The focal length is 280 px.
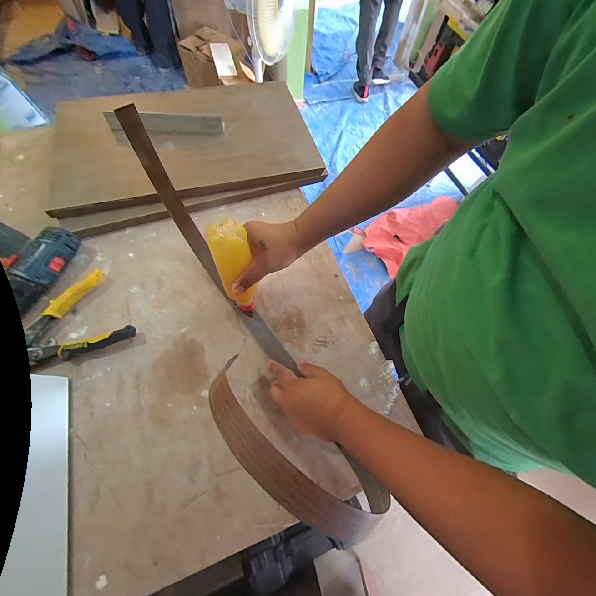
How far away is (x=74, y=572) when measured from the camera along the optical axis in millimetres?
335

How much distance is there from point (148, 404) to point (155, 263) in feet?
0.83

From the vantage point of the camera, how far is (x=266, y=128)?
0.65 meters

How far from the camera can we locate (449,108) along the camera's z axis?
0.905ft

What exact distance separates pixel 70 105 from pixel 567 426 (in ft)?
3.31

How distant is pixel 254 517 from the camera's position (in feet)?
1.21

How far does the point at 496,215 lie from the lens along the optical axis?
227mm

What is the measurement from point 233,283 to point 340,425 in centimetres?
23.3

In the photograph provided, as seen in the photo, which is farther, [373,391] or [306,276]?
[306,276]

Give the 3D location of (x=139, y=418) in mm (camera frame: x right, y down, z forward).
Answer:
(-233, 177, 409)

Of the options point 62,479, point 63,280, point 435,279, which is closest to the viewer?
point 435,279

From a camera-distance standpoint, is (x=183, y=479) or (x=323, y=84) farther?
(x=323, y=84)

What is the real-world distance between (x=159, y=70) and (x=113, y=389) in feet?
8.62

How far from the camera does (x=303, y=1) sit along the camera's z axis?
4.836ft

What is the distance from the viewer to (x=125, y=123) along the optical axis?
1.291ft

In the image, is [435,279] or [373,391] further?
[373,391]

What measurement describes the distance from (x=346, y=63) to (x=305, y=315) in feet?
8.58

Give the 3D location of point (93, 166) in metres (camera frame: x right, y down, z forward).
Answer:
(-0.428, -0.275, 0.580)

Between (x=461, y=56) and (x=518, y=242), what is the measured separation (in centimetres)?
19.7

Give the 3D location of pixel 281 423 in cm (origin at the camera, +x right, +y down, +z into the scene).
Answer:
(-2.5, 18.7, 41.5)

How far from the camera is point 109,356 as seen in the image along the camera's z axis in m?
0.44

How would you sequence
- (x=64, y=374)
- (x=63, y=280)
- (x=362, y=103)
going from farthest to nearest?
(x=362, y=103)
(x=63, y=280)
(x=64, y=374)

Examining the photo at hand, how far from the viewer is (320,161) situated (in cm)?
59.9
